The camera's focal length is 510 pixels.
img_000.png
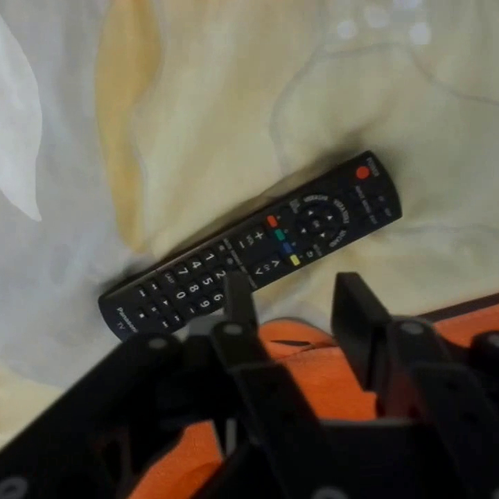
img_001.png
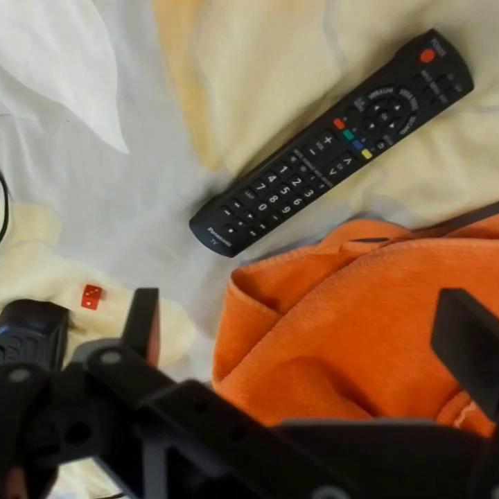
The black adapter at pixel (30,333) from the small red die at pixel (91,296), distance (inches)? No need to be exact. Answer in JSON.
{"value_in": 3}

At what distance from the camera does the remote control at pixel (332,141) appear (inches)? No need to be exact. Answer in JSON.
{"value_in": 13}

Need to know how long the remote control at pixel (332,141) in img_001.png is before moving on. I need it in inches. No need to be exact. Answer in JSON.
{"value_in": 8}

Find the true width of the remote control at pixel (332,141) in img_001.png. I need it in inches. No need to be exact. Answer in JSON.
{"value_in": 2}

